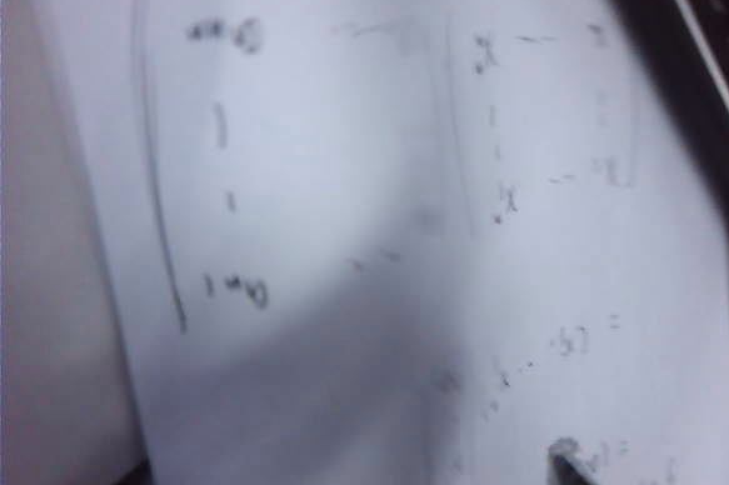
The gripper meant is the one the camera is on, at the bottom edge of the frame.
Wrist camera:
Estimate the gripper-frame move that brings the fingertips to the paper at [413, 229]. (Unit: centimetres) Reply in plain English.
The paper at [413, 229] is 0.9 centimetres to the right, 3.1 centimetres up and 2.6 centimetres forward.
